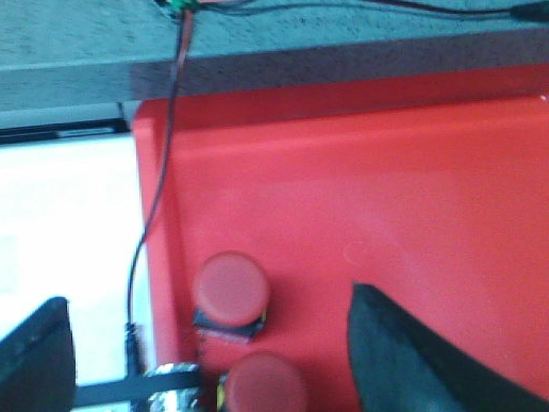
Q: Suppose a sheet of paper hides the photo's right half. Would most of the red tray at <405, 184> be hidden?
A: yes
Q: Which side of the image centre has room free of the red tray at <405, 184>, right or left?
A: left
